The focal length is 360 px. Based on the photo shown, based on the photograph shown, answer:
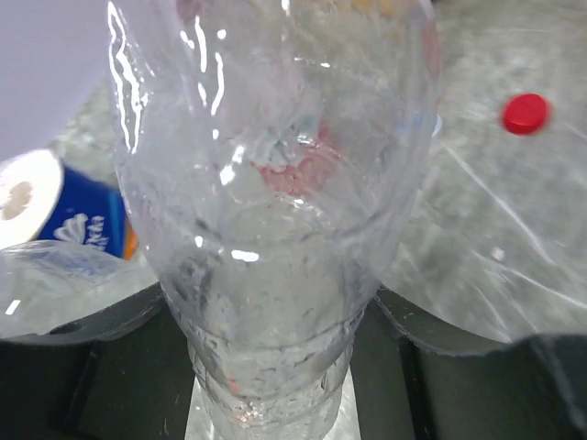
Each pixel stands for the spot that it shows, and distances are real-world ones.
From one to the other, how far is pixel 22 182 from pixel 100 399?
0.346m

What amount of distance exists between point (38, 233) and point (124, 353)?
293mm

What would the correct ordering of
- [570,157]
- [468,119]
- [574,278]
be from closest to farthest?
[574,278]
[570,157]
[468,119]

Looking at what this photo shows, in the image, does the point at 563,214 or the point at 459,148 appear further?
the point at 459,148

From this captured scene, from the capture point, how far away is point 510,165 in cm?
27.1

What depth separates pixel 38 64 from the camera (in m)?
0.488

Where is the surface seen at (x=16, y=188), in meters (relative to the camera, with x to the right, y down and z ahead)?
(-0.253, -0.031, 0.326)

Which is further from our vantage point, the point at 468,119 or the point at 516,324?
the point at 468,119

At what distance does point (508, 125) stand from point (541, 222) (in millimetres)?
80

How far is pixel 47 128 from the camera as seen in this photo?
537 mm

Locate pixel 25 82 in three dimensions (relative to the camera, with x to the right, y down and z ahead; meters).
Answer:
(-0.367, -0.193, 0.488)

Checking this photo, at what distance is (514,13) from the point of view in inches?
12.47

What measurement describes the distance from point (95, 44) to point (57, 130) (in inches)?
5.53

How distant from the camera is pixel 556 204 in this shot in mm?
250

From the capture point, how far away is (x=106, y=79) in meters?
0.536

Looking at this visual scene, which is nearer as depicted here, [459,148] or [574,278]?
[574,278]

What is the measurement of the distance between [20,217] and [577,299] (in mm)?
431

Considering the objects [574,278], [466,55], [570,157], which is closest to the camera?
[574,278]

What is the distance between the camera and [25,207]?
1.027ft

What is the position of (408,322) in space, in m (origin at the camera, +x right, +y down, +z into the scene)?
(0.027, 0.023, 0.083)

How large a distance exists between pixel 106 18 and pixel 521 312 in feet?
2.025

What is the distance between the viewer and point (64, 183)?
31.5 centimetres

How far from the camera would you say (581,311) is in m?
0.223
